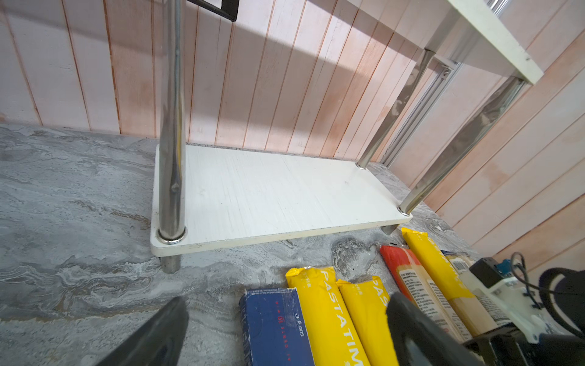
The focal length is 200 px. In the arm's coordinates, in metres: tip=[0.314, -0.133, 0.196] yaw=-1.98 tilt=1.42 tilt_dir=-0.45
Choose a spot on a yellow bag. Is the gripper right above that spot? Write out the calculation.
Yellow bag: at (334, 339)
Going straight down, the gripper lands: below the picture
Offset right in the picture ≈ 0.115 m
Offset up in the picture ≈ 0.056 m
Picture right, in the arm's axes = (cos(yaw), sin(yaw)) = (cos(-1.98), sin(-1.98)) = (-0.398, -0.917)
Picture up, in the arm's axes = (-sin(yaw), cos(yaw)) = (0.917, -0.398)
Move = offset right · picture right + offset up · picture up = 0.115 · (-0.398, -0.917) + 0.056 · (0.917, -0.398) = (0.006, -0.128) m
Goal = tip + move = (0.314, -0.133) + (0.006, -0.128) = (0.320, -0.261) m
Length of the move = √(0.006² + (-0.128)²) = 0.128 m
Lined up (within 0.02 m)? 0.128 ≥ 0.02, so no
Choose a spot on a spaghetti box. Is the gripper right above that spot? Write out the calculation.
Spaghetti box: at (273, 323)
Going straight down, the gripper lands: below the picture
Offset right in the picture ≈ 0.034 m
Offset up in the picture ≈ 0.056 m
Picture right, in the arm's axes = (cos(yaw), sin(yaw)) = (cos(-1.98), sin(-1.98)) = (-0.398, -0.917)
Picture up, in the arm's axes = (-sin(yaw), cos(yaw)) = (0.917, -0.398)
Move = offset right · picture right + offset up · picture up = 0.034 · (-0.398, -0.917) + 0.056 · (0.917, -0.398) = (0.038, -0.053) m
Goal = tip + move = (0.314, -0.133) + (0.038, -0.053) = (0.352, -0.186) m
Length of the move = √(0.038² + (-0.053)²) = 0.065 m
Lined up (within 0.02 m)? 0.065 ≥ 0.02, so no
